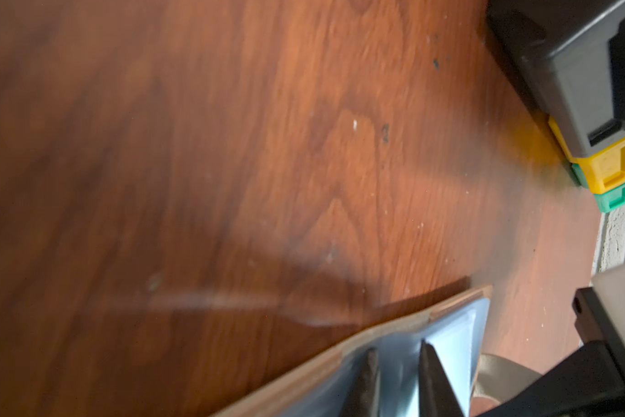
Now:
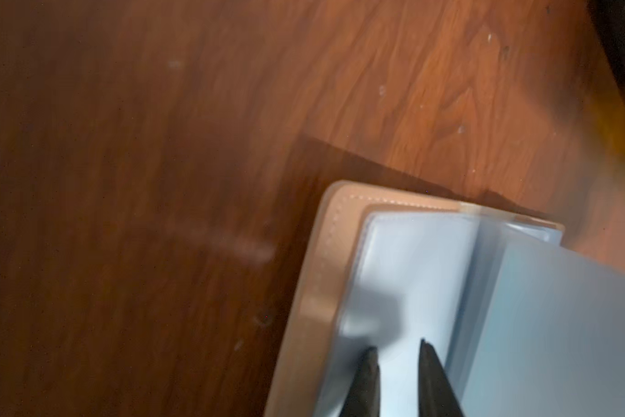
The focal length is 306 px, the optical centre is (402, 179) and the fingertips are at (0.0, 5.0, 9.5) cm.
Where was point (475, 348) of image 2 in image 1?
out of view
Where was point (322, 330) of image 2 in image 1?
out of view
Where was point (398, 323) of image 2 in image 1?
out of view
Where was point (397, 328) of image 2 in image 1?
out of view
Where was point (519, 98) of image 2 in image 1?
[414, 176]
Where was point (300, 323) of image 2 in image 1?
out of view
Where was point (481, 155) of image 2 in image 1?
[370, 267]
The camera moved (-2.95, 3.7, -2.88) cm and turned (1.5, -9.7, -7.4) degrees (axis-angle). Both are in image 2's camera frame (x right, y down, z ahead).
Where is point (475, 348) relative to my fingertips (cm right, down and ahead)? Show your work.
In image 1: out of view, so can't triangulate
Depth by eye ≈ 11.5 cm
Right of the camera ≈ 2.8 cm
Down from the camera ≈ 5.9 cm
Offset = (right, down, depth) − fingertips = (2.8, 5.9, 11.5) − (0.0, 5.0, 9.5) = (2.8, 0.9, 2.0) cm
If I closed now, would that point be between the fingertips? maybe
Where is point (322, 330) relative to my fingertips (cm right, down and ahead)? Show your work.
In image 1: out of view, so can't triangulate
Depth by eye ≈ 8.4 cm
Right of the camera ≈ -2.2 cm
Down from the camera ≈ 3.9 cm
Offset = (right, down, depth) − fingertips = (-2.2, 3.9, 8.4) − (0.0, 5.0, 9.5) = (-2.2, -1.1, -1.1) cm
If I closed now, would that point be between the fingertips? maybe
